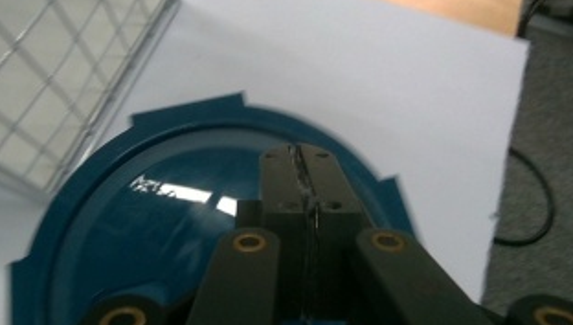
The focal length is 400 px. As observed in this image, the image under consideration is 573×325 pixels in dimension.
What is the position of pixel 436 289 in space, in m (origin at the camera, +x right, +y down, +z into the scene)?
(0.023, 0.019, 0.063)

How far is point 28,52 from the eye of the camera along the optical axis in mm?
233

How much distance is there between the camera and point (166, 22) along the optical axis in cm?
25.9

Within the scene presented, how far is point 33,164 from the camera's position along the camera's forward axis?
210 millimetres

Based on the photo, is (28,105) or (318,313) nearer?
(318,313)

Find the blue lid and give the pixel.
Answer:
(166, 212)

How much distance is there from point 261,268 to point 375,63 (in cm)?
22.1

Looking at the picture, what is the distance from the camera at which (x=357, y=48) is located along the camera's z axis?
10.43 inches

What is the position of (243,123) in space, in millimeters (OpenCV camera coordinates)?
(-18, -16, 164)

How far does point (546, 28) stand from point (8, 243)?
4.504ft

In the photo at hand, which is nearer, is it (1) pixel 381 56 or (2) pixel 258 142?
(2) pixel 258 142

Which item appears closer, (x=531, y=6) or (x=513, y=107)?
(x=513, y=107)

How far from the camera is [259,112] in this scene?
0.545 ft

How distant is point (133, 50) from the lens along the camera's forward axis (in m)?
0.241

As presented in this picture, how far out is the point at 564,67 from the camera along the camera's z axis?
1133mm

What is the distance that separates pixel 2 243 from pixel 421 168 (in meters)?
0.239

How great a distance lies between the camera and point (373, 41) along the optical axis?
0.878 feet

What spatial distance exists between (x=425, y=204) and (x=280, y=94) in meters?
0.107
